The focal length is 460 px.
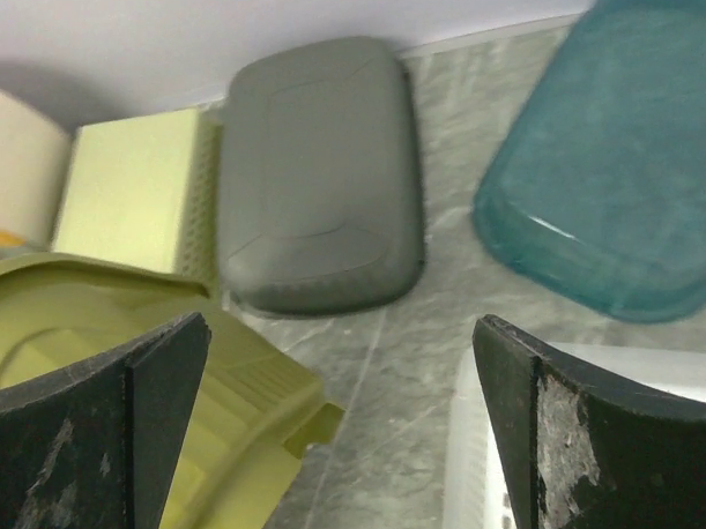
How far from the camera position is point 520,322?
18.40 inches

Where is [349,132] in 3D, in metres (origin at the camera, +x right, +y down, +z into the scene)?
(-0.004, -0.151, 0.518)

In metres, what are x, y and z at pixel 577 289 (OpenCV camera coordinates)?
(0.224, 0.025, 0.450)

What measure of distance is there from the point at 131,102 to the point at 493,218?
573 millimetres

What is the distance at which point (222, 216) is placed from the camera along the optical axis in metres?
0.536

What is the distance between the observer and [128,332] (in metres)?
0.233

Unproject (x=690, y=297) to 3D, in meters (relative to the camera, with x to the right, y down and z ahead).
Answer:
(0.320, 0.031, 0.423)

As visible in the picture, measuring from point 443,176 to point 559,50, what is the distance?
204 mm

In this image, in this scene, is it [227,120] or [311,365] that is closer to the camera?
[311,365]

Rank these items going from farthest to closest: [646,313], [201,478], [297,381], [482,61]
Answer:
[482,61] > [646,313] > [297,381] > [201,478]

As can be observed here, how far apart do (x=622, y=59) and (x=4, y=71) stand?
0.804 meters

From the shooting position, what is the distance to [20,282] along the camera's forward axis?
21.7 cm

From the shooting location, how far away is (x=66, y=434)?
0.074 meters

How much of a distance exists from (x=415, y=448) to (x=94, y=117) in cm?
69.7

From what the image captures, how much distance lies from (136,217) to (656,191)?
0.581m

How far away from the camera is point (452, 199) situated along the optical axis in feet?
1.725

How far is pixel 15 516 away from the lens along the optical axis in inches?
2.63

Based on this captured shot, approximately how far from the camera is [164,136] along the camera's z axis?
1.867 feet

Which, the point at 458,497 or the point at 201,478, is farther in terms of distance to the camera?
the point at 458,497

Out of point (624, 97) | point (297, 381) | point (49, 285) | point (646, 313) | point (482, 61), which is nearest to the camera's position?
point (49, 285)

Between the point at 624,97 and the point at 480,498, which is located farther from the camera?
the point at 624,97

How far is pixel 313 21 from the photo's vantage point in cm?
55.4

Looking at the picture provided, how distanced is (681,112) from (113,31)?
0.671 meters
